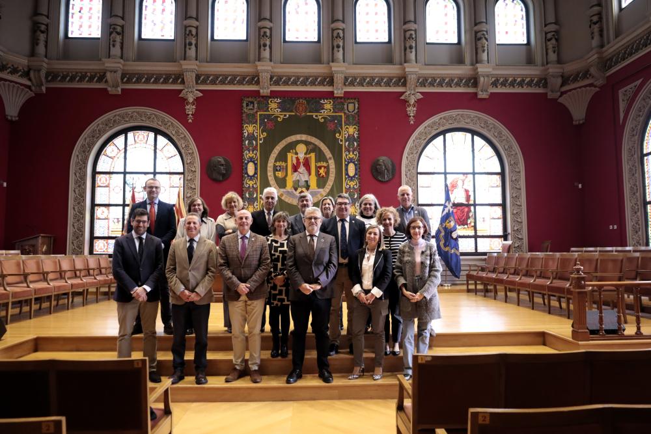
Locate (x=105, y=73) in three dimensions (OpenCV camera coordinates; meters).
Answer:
(-5.07, -3.29, 9.91)

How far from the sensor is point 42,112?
32.2 feet

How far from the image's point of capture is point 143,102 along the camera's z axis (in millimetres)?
10016

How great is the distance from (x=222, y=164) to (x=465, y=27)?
264 inches

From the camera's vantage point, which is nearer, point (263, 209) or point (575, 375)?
point (575, 375)

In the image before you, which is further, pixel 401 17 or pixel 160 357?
pixel 401 17

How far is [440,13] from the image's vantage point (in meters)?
10.6

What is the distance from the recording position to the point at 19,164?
9.69 metres

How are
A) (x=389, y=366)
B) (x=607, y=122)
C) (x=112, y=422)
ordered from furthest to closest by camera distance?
(x=607, y=122) → (x=389, y=366) → (x=112, y=422)

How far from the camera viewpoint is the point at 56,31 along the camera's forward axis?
9.94 meters

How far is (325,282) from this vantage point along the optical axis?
12.4 ft

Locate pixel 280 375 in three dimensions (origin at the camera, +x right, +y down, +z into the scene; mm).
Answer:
(-424, 1484, 4043)

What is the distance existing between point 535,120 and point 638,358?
9.51 m

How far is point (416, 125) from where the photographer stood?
10.3m

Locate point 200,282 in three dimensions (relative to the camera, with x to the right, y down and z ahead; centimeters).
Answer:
(-107, 57, 371)

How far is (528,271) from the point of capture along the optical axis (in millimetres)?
7430

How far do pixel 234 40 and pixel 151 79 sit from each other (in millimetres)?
2160

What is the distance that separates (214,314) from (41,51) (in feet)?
25.9

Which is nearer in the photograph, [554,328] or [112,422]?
[112,422]

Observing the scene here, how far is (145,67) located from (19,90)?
2.75 metres

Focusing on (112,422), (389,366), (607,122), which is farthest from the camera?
(607,122)

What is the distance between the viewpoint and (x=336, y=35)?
10.1 meters

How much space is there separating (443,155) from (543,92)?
2.82 metres
